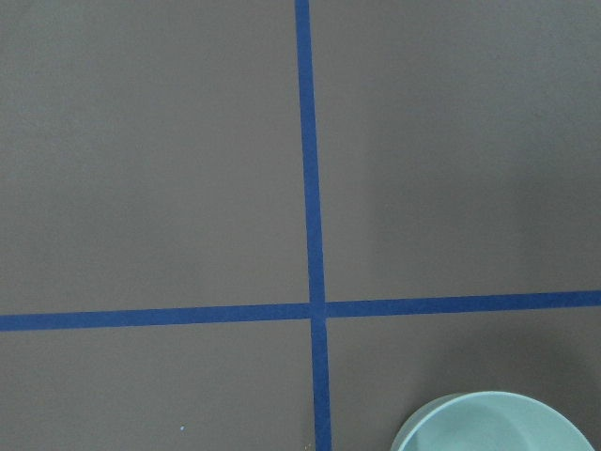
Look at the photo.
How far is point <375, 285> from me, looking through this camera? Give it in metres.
0.285
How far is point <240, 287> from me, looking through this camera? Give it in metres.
0.283
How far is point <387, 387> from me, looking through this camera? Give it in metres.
0.276
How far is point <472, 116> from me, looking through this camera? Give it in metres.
0.301
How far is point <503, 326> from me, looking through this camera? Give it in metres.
0.282
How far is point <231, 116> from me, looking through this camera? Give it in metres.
0.298
